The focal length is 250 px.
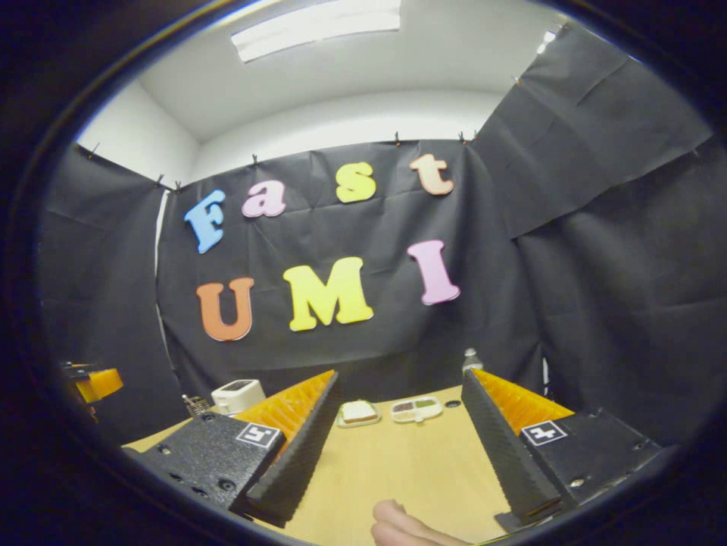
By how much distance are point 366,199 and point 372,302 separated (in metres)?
0.61

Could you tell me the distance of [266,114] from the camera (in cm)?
209.2

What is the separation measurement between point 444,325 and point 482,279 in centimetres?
32.8

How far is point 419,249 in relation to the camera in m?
1.14

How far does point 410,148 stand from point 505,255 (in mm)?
959

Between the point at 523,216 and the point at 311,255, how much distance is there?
3.529 feet

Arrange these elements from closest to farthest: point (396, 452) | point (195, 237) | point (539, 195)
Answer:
point (396, 452) < point (539, 195) < point (195, 237)

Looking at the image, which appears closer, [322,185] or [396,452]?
[396,452]

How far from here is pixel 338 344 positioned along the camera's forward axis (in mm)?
1016

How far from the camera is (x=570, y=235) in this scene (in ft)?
2.28

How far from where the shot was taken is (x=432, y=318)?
1.05 meters

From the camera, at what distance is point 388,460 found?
407 mm

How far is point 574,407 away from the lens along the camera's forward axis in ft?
1.88

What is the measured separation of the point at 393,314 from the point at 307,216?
69.8 cm

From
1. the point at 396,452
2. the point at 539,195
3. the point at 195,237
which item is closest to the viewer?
the point at 396,452

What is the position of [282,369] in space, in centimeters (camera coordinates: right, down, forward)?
(-37.8, 48.2, 97.6)

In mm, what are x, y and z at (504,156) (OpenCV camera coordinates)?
(764, -758, 1056)

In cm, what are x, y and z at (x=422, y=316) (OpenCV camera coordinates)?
(25.9, 22.1, 104.9)

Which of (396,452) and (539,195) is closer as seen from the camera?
(396,452)

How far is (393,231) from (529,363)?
1005mm

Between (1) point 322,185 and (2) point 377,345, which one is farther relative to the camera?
(1) point 322,185

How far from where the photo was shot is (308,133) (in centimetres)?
188.2

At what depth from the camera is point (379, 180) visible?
1.28 meters
